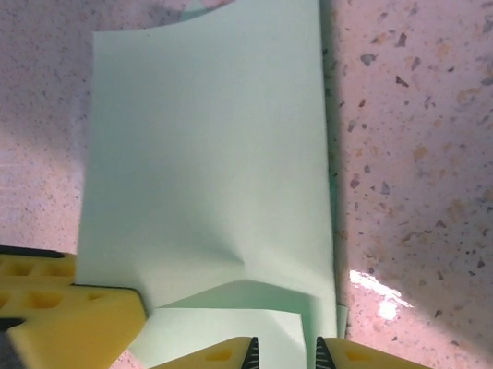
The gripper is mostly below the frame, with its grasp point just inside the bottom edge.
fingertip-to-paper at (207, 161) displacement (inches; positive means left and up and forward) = [+1.2, +1.2, +2.5]
